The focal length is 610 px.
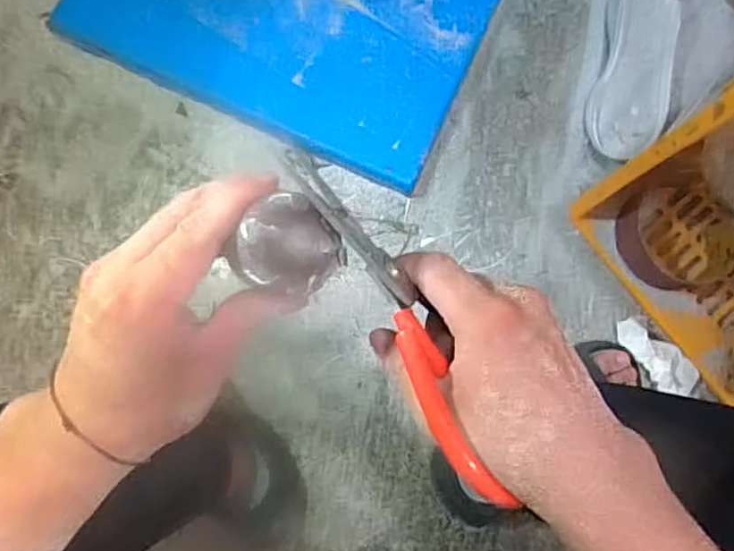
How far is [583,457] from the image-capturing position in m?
0.25

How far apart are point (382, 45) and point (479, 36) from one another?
128mm

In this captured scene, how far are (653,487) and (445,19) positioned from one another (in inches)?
26.58

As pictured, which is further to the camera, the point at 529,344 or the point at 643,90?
the point at 643,90

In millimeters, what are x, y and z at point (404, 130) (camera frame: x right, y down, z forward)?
(49, -182, 763)

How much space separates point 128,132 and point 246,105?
0.16 meters

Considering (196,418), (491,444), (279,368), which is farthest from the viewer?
(279,368)

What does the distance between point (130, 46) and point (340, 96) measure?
0.27 m

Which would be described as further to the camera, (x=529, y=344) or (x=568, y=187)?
(x=568, y=187)

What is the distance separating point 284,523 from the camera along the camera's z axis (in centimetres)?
73.8

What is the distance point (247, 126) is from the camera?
0.81 metres

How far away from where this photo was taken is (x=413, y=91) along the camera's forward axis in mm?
766

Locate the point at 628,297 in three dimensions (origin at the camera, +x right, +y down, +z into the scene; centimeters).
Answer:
(34.5, 2.9, 78.5)

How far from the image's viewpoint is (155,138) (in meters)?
0.81

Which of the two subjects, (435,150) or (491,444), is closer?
(491,444)

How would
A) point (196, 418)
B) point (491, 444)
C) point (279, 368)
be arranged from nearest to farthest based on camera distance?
point (491, 444) → point (196, 418) → point (279, 368)

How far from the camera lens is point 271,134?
78.5 centimetres

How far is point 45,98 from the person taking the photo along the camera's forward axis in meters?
0.82

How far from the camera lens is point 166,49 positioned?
78.0 cm

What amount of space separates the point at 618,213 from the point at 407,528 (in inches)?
18.81

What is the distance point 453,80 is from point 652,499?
61.6cm

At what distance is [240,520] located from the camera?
0.69 meters

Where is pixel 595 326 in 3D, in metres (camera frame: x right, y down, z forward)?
(0.300, 0.066, 0.780)
